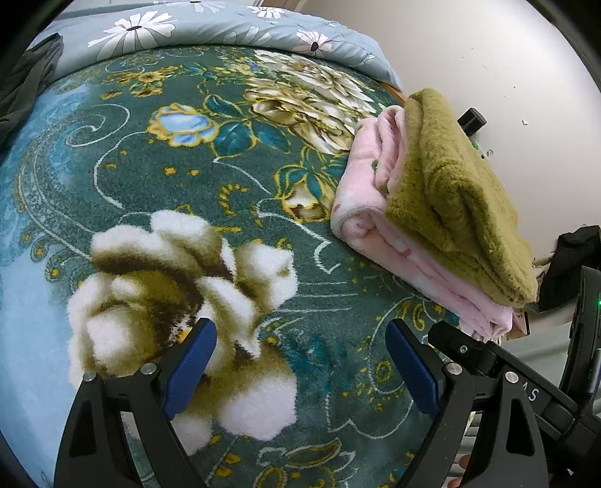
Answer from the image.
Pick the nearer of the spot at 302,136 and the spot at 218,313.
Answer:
the spot at 218,313
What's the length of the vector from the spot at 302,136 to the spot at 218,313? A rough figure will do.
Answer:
21 centimeters
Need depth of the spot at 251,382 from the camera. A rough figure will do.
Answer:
12 centimeters
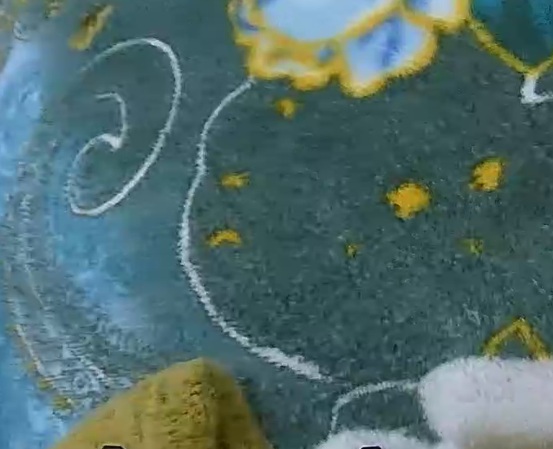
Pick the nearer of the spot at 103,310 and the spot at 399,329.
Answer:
the spot at 399,329
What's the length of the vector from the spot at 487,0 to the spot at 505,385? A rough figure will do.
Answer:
10 centimeters
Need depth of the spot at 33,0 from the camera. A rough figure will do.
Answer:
29 centimeters
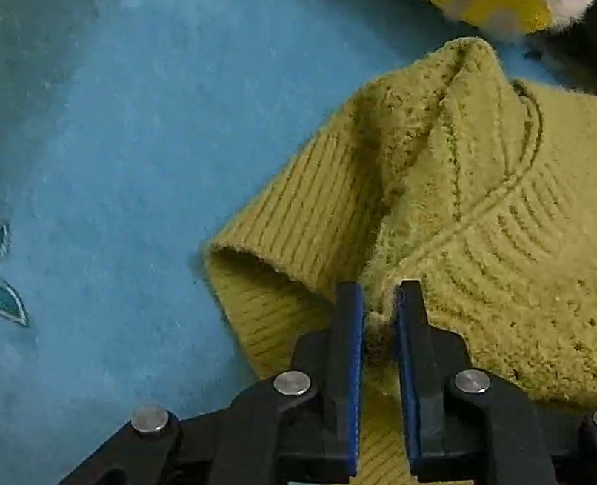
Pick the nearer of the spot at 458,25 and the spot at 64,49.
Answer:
the spot at 64,49
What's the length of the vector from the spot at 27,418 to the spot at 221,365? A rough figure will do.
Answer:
9 centimeters
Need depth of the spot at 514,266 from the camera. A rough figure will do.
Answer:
14 centimeters
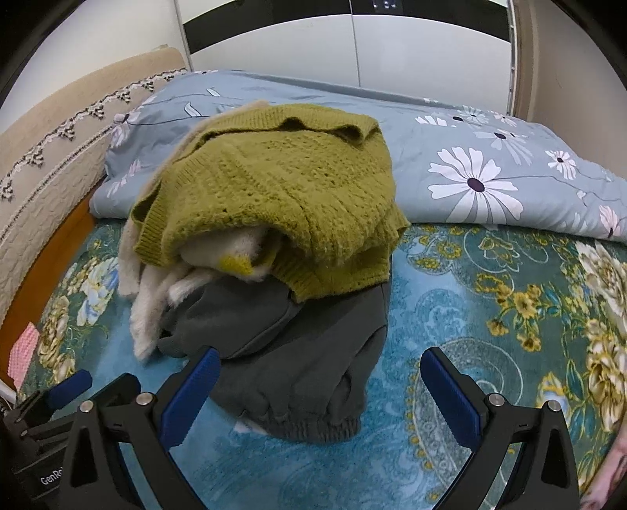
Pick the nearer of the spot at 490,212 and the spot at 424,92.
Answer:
the spot at 490,212
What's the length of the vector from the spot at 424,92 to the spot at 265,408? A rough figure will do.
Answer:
160 centimeters
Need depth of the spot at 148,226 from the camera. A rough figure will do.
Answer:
21 centimeters
